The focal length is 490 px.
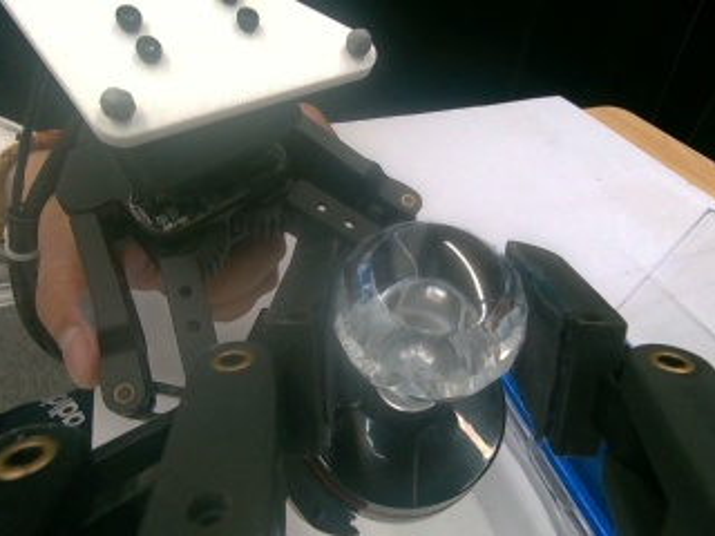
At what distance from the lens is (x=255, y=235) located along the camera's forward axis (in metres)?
0.166

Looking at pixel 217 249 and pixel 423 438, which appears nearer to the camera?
pixel 423 438

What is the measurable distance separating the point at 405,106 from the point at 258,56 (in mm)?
1168

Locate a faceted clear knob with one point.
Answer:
(430,307)

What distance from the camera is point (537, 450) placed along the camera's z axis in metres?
0.228

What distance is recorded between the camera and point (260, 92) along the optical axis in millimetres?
100

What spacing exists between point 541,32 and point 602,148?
0.909 metres

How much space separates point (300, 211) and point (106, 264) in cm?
5.6

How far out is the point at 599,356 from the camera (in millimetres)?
74

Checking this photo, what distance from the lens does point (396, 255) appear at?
88mm

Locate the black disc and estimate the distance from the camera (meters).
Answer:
[414, 458], 0.098 meters

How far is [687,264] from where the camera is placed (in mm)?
248

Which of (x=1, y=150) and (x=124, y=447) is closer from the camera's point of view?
(x=124, y=447)

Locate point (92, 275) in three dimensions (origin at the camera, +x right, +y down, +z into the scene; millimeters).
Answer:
(-69, 2, 130)

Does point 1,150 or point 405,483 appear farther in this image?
point 1,150

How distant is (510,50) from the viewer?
1.224 metres

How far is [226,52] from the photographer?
100mm

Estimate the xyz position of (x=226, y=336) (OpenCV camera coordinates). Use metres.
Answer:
(-0.076, 0.040, 0.288)

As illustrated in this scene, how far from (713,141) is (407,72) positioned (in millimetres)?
884
